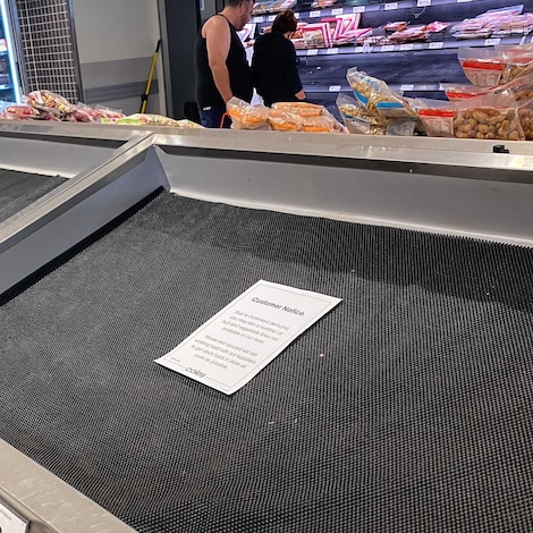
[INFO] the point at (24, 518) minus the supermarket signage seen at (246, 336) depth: -0.29 m.
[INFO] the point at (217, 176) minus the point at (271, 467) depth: 0.72 m.
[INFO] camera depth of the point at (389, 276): 1.36 m.
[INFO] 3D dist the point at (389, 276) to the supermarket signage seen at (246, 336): 0.28 m.
